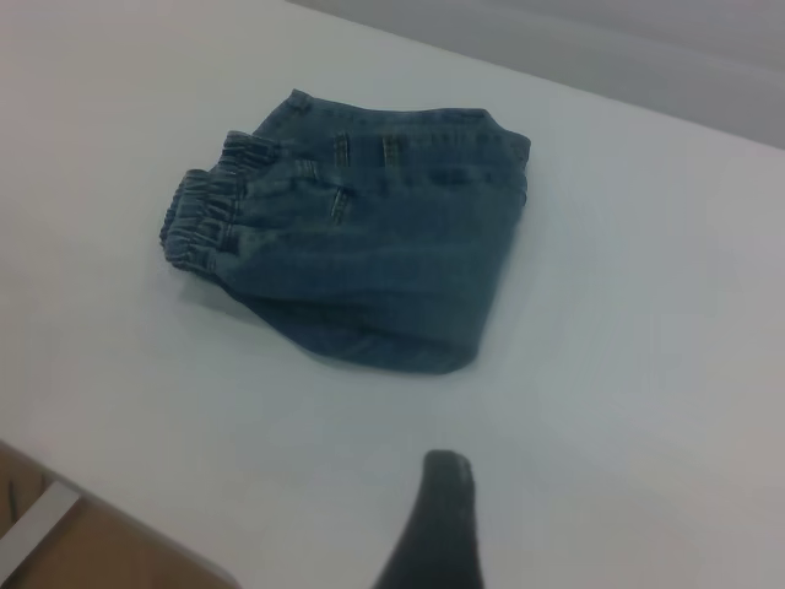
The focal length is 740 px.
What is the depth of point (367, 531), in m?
0.464
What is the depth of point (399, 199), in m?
0.625
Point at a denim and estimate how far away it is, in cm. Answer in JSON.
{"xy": [358, 226], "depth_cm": 60.2}
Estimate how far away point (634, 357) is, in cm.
54.9
